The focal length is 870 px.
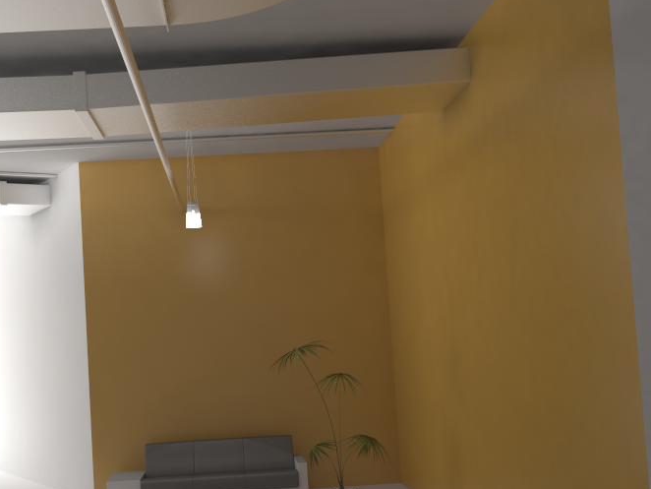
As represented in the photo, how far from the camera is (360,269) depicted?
1176 cm

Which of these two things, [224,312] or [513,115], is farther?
[224,312]

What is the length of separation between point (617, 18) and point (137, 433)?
8308mm

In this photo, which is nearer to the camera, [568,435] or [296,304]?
[568,435]

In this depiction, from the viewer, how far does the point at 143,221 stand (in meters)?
11.5

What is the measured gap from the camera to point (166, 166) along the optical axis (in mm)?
8551

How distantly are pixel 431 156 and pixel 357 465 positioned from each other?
14.9ft

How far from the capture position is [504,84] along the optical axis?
6742 mm

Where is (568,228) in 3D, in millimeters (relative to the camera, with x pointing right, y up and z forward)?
(1528, 95, 5648)

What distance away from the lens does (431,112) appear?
29.6 feet

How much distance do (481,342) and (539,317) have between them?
1456 millimetres

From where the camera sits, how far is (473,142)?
7.61 m

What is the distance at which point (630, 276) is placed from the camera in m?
4.84

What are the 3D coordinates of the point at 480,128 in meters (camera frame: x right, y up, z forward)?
(1.27, 0.95, 7.40)

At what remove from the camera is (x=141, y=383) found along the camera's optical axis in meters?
11.3

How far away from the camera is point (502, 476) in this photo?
7.21 metres

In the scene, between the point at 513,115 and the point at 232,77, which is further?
the point at 232,77

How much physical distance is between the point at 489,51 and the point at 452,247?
205cm

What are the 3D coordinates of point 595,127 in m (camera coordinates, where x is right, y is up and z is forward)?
(1.55, 0.67, 5.21)

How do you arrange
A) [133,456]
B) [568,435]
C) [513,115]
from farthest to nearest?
[133,456] > [513,115] > [568,435]

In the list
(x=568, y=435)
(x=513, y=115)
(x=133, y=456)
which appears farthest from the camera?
(x=133, y=456)

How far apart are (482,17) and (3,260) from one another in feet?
32.7

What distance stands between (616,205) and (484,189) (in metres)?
2.41
